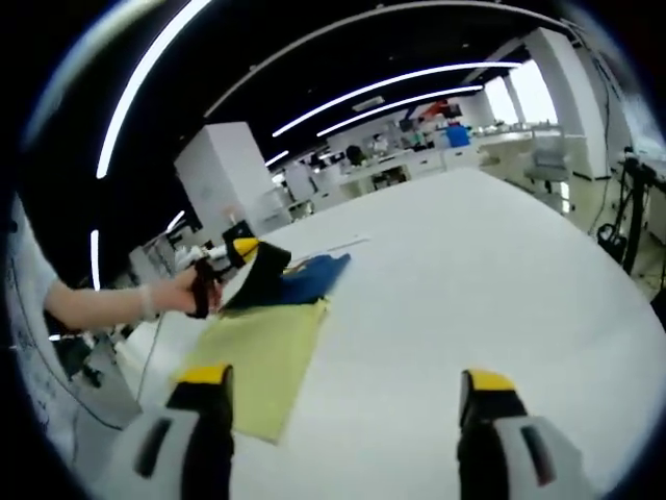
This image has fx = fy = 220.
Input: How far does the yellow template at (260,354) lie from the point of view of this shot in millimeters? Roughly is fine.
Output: 304 mm
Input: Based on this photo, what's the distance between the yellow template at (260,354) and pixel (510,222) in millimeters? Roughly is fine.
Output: 502 mm
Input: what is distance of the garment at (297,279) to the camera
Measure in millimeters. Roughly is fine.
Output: 483 mm
